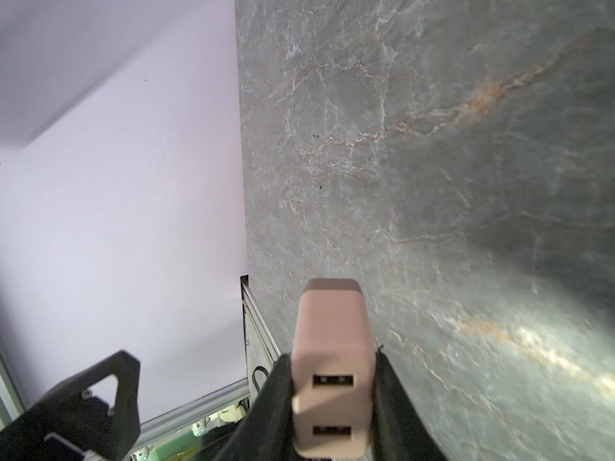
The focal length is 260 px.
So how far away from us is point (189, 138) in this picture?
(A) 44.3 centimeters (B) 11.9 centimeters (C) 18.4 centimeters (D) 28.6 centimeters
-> (A)
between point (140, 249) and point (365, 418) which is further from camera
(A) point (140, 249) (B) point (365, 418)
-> (A)
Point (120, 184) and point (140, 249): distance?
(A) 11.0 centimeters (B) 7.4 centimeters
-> (A)
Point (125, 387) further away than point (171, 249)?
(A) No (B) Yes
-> (A)
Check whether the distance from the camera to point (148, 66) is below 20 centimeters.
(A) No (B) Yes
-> (A)
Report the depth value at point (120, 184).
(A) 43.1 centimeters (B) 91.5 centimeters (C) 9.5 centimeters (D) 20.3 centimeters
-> (A)
